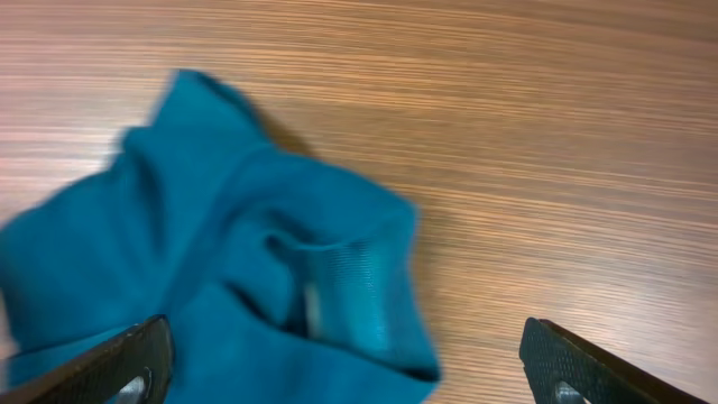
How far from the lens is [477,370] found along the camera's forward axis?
0.759 feet

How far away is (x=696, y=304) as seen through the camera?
0.229 metres

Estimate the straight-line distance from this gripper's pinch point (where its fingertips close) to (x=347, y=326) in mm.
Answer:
130

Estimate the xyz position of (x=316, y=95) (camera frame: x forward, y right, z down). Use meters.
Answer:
(0.261, -0.028, -0.075)

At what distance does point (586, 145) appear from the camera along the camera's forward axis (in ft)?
0.805

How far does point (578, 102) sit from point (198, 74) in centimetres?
26.6

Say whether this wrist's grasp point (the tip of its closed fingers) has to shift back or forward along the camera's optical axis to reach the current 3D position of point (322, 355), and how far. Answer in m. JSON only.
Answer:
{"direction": "forward", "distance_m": 0.117}

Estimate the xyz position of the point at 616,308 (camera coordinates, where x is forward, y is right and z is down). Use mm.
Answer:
(231, 167, 69)

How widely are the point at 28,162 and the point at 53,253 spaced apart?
0.100 m

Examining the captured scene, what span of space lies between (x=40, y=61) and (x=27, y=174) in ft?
0.292

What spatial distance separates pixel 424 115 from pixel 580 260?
141 mm

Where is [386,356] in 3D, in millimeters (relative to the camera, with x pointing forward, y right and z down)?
(217, 18, 93)

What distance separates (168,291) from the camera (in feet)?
0.691

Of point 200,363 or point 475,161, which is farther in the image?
point 475,161

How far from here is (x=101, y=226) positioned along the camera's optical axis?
214 mm

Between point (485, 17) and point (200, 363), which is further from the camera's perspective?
point (485, 17)

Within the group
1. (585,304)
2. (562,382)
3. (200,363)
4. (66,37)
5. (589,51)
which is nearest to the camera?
(562,382)

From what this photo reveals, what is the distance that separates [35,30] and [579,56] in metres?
0.409

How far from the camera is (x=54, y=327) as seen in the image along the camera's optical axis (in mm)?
215

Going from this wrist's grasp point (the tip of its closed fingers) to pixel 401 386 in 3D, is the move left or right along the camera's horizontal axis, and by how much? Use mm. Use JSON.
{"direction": "right", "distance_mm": 27}

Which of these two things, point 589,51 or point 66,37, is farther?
point 66,37

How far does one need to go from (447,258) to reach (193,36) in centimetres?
24.7

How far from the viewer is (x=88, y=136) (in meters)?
0.268

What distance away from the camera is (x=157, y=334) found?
0.086 m

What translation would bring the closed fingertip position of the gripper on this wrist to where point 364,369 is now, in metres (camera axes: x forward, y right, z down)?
(0.120, 0.005, 0.065)

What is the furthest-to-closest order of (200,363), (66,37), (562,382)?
(66,37)
(200,363)
(562,382)

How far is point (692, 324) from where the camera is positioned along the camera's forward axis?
227 millimetres
